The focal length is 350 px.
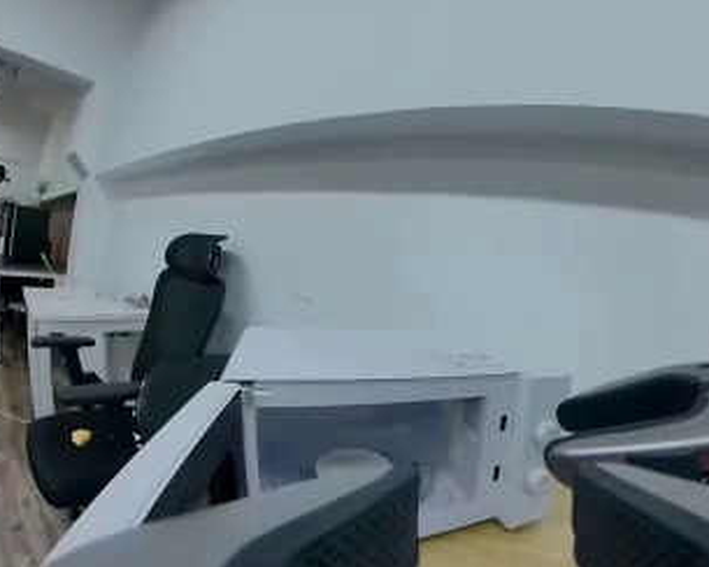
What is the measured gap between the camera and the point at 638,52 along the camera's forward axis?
465mm

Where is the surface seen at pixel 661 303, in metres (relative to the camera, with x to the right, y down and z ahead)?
(0.626, 0.040, 0.537)

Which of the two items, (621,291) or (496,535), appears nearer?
(496,535)

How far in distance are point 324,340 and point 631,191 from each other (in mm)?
703

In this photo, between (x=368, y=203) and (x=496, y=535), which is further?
(x=368, y=203)

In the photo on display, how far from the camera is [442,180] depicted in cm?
89.8

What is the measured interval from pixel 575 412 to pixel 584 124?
0.681 meters

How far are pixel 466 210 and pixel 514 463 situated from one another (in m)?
0.621

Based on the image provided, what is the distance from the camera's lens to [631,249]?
0.585 metres

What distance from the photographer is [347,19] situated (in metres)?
0.987

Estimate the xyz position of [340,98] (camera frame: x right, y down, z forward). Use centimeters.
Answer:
(-6.4, -50.1, 94.8)

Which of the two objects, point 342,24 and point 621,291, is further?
point 342,24

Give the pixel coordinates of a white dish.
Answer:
(354, 468)

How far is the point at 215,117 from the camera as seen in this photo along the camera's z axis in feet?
4.567

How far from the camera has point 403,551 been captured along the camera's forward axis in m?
0.082

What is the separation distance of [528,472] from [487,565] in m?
0.145

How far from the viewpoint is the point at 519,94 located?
2.044 ft

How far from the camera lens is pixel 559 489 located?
511 mm
